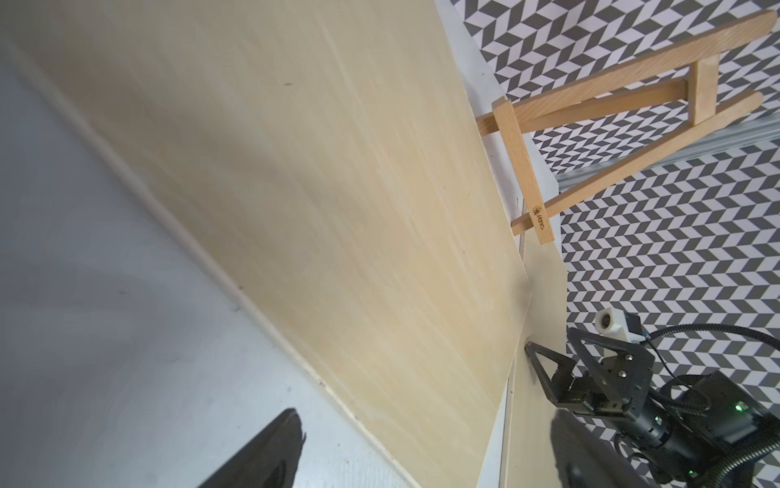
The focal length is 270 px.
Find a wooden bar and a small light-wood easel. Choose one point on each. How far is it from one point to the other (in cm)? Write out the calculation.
Wooden bar: pixel (502, 105), depth ~ 29.9 cm
Small light-wood easel: pixel (559, 107), depth ~ 30.5 cm
Gap in the image plane ~ 6.5 cm
Depth gap = 30.5 - 29.9 = 0.6 cm
Straight-line distance = sqrt(gap in the image plane**2 + depth gap**2) = sqrt(6.5**2 + 0.6**2) = 6.5 cm
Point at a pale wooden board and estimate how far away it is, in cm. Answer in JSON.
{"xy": [280, 123], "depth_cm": 15.0}
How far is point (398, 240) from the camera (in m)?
0.216
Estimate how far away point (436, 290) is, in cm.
25.1
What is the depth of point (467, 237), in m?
0.309
